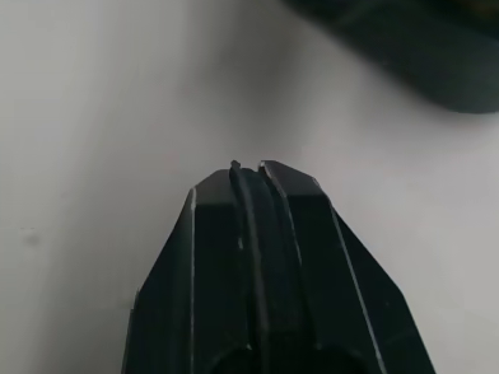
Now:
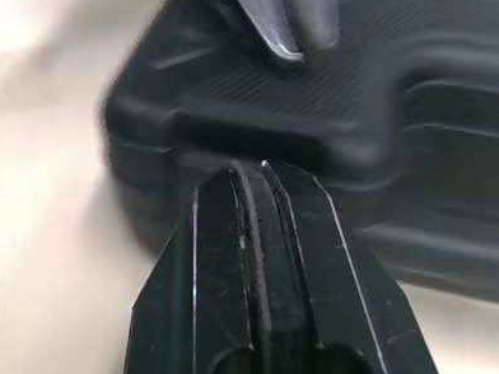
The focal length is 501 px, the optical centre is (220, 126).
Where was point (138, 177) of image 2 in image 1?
moved
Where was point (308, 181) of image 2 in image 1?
on the gripper
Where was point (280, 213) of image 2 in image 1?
on the gripper
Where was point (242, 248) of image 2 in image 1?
on the gripper
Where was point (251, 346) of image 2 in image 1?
on the gripper
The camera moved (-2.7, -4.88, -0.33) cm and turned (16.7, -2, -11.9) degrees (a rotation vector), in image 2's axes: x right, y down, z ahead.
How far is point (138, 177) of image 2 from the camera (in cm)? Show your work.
In image 1: it moved, so can't triangulate
Depth: about 12.5 cm
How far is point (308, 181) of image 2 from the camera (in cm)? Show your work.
In image 1: it moves with the camera, so can't triangulate
Depth: about 7.8 cm
